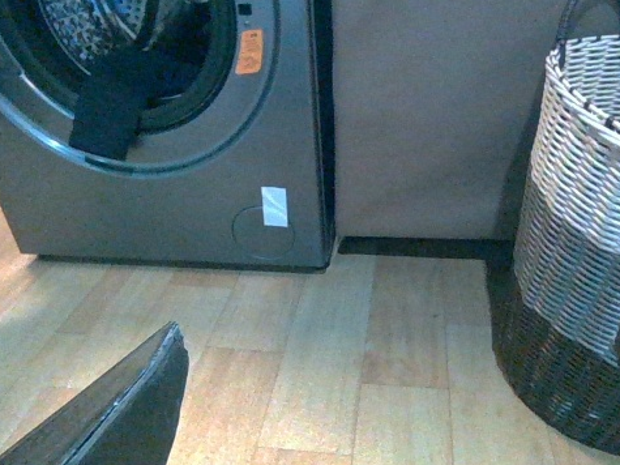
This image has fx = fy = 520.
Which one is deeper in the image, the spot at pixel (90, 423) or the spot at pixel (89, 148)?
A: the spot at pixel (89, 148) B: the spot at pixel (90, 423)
A
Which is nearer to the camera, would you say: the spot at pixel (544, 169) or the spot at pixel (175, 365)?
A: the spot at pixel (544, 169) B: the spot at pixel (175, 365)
B
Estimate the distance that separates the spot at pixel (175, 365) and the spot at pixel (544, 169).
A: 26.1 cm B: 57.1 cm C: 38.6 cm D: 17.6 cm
B
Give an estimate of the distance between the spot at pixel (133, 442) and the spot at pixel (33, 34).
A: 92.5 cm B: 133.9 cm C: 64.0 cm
A
